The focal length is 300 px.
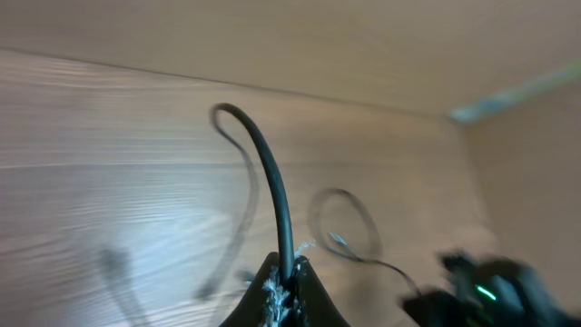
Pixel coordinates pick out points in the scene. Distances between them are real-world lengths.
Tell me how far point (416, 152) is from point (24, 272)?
34.66 inches

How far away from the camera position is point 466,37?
0.585 metres

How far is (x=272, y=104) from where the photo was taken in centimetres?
62.9

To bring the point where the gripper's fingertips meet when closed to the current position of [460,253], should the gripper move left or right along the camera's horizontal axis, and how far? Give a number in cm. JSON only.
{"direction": "right", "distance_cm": 27.7}

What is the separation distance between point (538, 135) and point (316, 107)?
71.1cm

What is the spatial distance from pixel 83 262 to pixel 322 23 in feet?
1.588

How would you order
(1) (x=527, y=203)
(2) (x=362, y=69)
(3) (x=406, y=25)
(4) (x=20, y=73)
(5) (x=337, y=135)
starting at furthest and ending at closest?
1. (1) (x=527, y=203)
2. (5) (x=337, y=135)
3. (2) (x=362, y=69)
4. (3) (x=406, y=25)
5. (4) (x=20, y=73)

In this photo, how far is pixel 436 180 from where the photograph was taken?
34.94 inches

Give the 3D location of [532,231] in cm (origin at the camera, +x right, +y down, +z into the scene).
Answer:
(73.5, 20.5, 89.0)

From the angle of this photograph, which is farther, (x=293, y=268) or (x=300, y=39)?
(x=300, y=39)

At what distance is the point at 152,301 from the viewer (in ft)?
1.332

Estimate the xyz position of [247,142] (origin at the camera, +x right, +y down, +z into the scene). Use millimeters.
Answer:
(-84, -42, 567)

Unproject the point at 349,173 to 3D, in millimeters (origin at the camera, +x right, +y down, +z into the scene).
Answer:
(137, 23, 693)

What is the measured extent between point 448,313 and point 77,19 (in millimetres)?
642

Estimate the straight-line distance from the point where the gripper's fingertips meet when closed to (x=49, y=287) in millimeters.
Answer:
406

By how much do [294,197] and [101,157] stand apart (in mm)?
335

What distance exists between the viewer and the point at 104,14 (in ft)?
1.230

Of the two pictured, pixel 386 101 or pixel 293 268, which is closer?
pixel 293 268

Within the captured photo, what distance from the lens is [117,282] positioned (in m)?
0.391

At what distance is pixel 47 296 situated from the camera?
350 millimetres

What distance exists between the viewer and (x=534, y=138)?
0.888 m

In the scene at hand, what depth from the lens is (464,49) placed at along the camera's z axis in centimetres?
63.0

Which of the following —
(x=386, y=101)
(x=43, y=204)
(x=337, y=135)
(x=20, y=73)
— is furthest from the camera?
(x=386, y=101)

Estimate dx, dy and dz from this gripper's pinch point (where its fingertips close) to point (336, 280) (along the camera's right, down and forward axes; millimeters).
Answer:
(90, 196, 487)

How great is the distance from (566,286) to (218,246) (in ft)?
3.238

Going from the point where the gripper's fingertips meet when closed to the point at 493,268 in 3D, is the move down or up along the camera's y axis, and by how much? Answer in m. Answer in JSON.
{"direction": "down", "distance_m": 0.095}

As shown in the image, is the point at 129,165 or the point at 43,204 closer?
the point at 43,204
